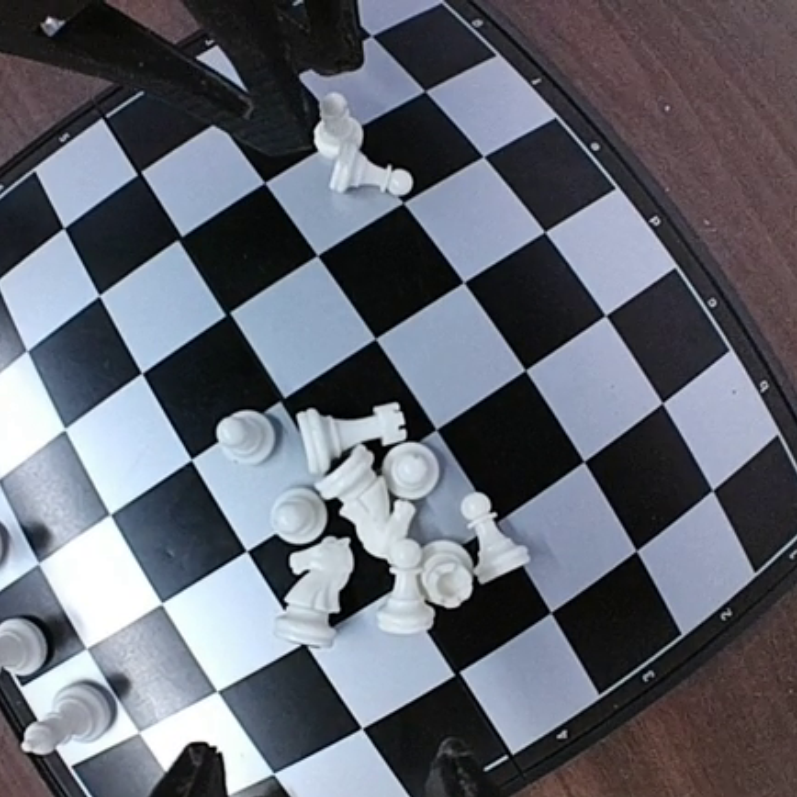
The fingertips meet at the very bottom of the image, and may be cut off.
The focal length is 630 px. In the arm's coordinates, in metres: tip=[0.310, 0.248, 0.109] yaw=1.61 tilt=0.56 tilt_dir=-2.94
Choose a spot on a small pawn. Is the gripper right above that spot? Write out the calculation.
Small pawn: at (81, 715)
Spot straight below the gripper: (352, 663)
Gap right in the image ≈ -0.083 m
Gap up in the image ≈ -0.020 m
Image right, in the arm's axes = (cos(yaw), sin(yaw)) = (cos(1.61), sin(1.61)) = (-0.039, 0.999)
Image up, in the arm's axes = (-sin(yaw), cos(yaw)) = (-0.999, -0.039)
Move = gap right · image right + gap up · image up = -0.083 · (-0.039, 0.999) + (-0.020) · (-0.999, -0.039) = (0.023, -0.082) m
Target = tip + move = (0.310, 0.248) + (0.023, -0.082) = (0.333, 0.166) m
Length of the move = √(0.023² + (-0.082)²) = 0.085 m
Lined up (within 0.02 m)? 0.085 ≥ 0.02, so no
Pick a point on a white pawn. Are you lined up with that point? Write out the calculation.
White pawn: at (17, 651)
Spot straight below the gripper: (352, 663)
Gap right in the image ≈ -0.103 m
Gap up in the image ≈ -0.001 m
Image right, in the arm's axes = (cos(yaw), sin(yaw)) = (cos(1.61), sin(1.61)) = (-0.039, 0.999)
Image up, in the arm's axes = (-sin(yaw), cos(yaw)) = (-0.999, -0.039)
Move = gap right · image right + gap up · image up = -0.103 · (-0.039, 0.999) + (-0.001) · (-0.999, -0.039) = (0.005, -0.103) m
Target = tip + move = (0.310, 0.248) + (0.005, -0.103) = (0.315, 0.145) m
Length of the move = √(0.005² + (-0.103)²) = 0.103 m
Lined up (within 0.02 m)? 0.103 ≥ 0.02, so no
